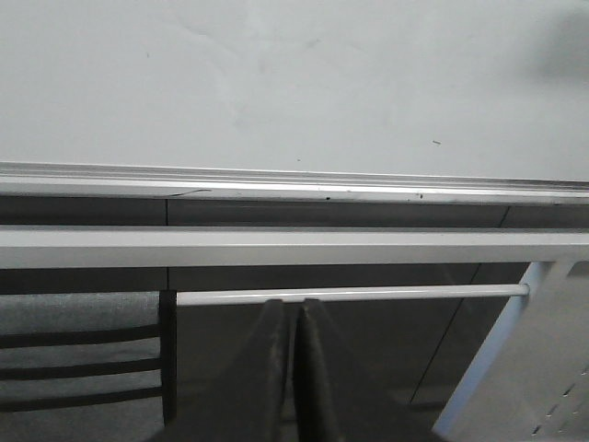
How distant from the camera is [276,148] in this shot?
0.871ft

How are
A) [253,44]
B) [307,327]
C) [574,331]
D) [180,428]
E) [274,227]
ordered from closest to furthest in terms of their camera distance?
[180,428], [307,327], [253,44], [274,227], [574,331]

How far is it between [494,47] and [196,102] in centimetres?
16.4

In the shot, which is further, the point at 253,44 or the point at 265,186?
the point at 265,186

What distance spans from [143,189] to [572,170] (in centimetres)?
28.4

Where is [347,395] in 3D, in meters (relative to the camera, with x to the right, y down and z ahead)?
(0.008, 0.031, 0.073)

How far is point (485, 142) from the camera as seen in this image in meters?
0.29

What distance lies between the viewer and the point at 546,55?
0.844ft

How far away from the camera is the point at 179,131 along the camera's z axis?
249 mm

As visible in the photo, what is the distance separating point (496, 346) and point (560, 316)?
6.6 centimetres

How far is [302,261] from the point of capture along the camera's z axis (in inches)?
12.54

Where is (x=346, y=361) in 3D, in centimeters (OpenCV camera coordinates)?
(0.9, 2.9, 8.3)

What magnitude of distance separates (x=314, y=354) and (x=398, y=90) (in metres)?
0.20

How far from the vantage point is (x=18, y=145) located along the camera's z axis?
9.43 inches

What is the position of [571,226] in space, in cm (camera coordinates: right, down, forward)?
(22.0, 1.9, 36.4)

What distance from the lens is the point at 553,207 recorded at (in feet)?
1.10

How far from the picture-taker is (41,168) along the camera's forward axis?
0.818 ft

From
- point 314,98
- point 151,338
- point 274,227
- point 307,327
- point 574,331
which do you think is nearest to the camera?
point 307,327

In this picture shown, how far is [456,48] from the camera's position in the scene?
246 millimetres

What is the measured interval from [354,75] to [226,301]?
0.19 meters

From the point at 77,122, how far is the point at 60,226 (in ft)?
0.27

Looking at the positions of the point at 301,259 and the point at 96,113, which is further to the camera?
the point at 301,259
